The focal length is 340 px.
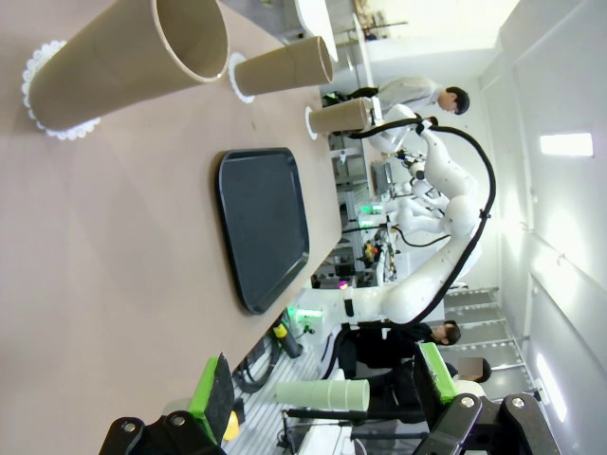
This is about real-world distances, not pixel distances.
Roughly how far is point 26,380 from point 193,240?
0.268 m

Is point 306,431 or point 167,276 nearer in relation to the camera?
point 167,276

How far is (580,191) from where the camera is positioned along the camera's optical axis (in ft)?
6.935

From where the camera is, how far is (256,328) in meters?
0.554

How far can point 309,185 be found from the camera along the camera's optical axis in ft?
2.966

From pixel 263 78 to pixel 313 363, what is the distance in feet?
3.247

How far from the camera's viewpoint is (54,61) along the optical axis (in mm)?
186

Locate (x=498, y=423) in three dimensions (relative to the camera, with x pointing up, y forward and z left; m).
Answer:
(-0.054, 0.077, -0.056)

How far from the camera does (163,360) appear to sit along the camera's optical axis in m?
0.342

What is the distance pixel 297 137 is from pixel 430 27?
3733 mm

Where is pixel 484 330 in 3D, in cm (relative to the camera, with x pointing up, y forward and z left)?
(-134.8, 422.2, -251.9)

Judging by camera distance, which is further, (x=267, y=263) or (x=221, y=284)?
(x=267, y=263)

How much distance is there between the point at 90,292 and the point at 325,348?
106.4cm

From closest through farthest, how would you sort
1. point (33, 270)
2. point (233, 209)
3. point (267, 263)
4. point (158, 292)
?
point (33, 270)
point (158, 292)
point (233, 209)
point (267, 263)

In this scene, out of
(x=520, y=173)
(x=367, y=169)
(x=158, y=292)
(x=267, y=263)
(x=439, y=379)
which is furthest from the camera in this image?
(x=520, y=173)

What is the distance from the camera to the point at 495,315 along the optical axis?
174.65 inches

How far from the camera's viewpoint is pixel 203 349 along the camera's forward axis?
413 millimetres

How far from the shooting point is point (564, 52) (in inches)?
72.19

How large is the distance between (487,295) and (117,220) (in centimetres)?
559.8

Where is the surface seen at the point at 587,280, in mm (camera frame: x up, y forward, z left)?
(-382, 2110, -2315)

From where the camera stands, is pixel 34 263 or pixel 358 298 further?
pixel 358 298

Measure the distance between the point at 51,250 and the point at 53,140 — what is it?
0.307 feet

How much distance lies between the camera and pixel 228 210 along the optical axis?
0.502 meters
